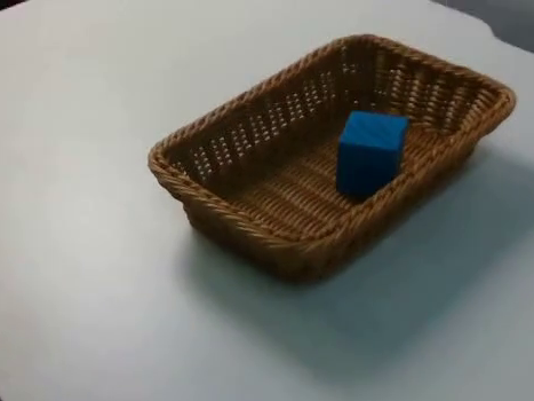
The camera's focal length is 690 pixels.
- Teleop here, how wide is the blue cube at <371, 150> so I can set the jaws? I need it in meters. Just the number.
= 0.053
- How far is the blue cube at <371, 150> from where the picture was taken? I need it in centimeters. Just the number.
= 58.4
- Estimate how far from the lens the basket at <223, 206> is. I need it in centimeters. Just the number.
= 52.8
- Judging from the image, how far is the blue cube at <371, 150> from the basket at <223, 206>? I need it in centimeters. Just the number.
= 14.4
